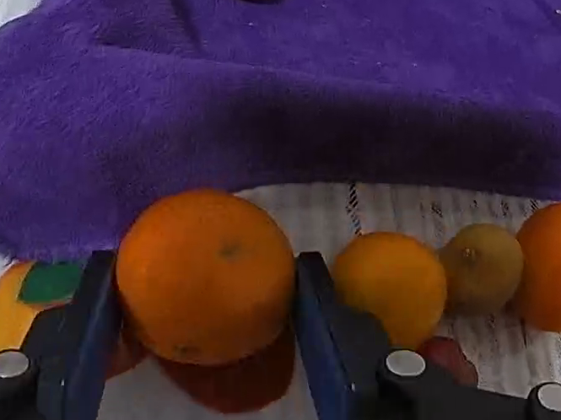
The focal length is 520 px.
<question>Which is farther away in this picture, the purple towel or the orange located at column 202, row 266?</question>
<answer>That would be the purple towel.</answer>
